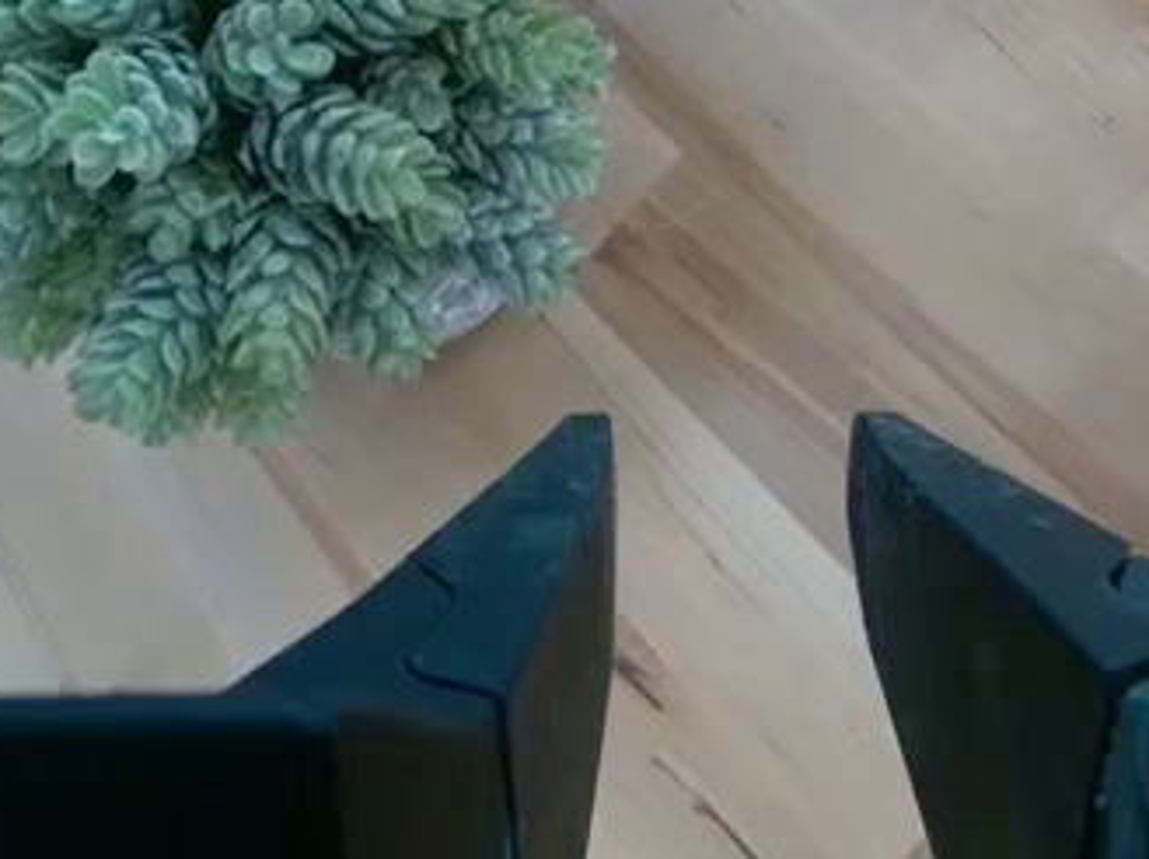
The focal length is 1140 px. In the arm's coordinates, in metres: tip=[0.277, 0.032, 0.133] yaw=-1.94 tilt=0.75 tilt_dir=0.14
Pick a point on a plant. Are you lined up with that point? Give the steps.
Plant: at (242, 85)
Where the gripper would land if it went straight down: (978, 529)
Gap right in the image ≈ -0.093 m
Gap up in the image ≈ 0.067 m
Image right, in the arm's axes = (cos(yaw), sin(yaw)) = (cos(-1.94), sin(-1.94)) = (-0.361, -0.933)
Image up, in the arm's axes = (-sin(yaw), cos(yaw)) = (0.933, -0.361)
Move = gap right × image right + gap up × image up = -0.093 × (-0.361, -0.933) + 0.067 × (0.933, -0.361) = (0.096, 0.063) m
New position = tip + move = (0.277, 0.032) + (0.096, 0.063) = (0.373, 0.095) m
Distance to move = √(0.096² + 0.063²) = 0.115 m
Lined up (within 0.02 m)? 0.115 ≥ 0.02, so no
